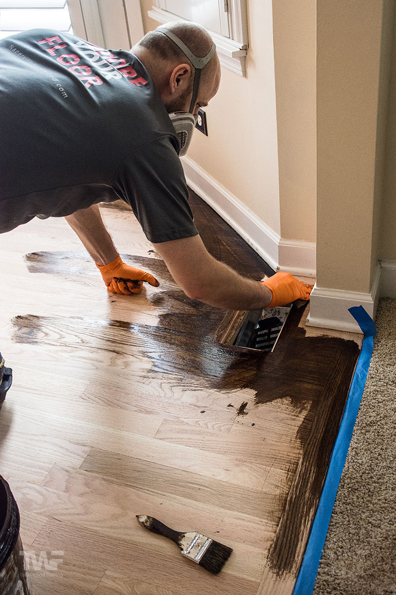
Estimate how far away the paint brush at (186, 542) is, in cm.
121.8
